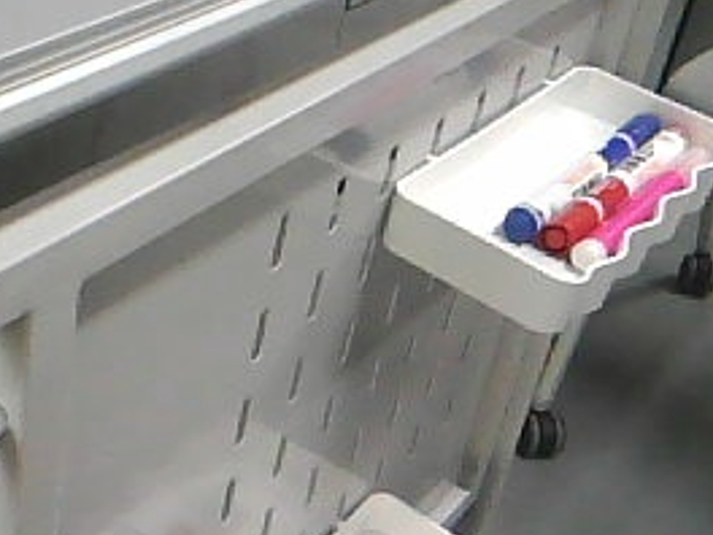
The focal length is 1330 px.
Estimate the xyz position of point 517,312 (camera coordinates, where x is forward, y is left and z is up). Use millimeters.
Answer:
(559, -64, -18)

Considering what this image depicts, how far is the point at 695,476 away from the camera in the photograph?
1630 millimetres

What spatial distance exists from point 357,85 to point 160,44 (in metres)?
0.133

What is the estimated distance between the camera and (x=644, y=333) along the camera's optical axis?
1874 millimetres

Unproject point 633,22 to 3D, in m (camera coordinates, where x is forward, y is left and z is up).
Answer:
(0.752, -0.147, 0.132)

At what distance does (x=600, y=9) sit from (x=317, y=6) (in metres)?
0.336

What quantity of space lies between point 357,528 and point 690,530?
90.9 centimetres

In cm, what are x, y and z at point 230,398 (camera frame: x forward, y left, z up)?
(51.7, 4.9, -5.1)

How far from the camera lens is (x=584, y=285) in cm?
55.6

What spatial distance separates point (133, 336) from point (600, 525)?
1.182 m

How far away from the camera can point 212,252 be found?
0.442 metres

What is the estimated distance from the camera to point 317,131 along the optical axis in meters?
0.451

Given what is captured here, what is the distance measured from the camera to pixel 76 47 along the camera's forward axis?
0.315 m

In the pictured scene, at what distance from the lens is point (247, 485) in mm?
572

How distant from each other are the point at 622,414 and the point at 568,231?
1153mm

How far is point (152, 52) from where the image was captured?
1.109ft

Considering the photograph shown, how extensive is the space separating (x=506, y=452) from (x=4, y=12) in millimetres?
643

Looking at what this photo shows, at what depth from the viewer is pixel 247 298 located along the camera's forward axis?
0.491m
